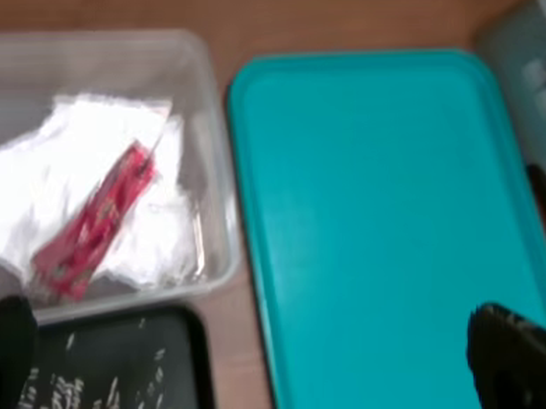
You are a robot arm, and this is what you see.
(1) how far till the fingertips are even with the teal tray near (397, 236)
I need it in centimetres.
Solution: Around 29.3 cm to go.
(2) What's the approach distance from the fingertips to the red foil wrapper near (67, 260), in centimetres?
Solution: 18.0 cm along the approach axis.
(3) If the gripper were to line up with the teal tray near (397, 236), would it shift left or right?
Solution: My answer: right.
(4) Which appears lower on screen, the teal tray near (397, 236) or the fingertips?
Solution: The fingertips are lower in the picture.
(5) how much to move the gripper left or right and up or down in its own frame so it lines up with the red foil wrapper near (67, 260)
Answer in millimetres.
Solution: The sideways and vertical offset from the gripper's axis to the red foil wrapper near (67, 260) is 130 mm to the left and 129 mm down.
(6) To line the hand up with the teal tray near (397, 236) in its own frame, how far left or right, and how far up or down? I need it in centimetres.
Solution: The alignment correction needed for the teal tray near (397, 236) in the gripper's own frame is 13.9 cm to the right and 18.9 cm down.
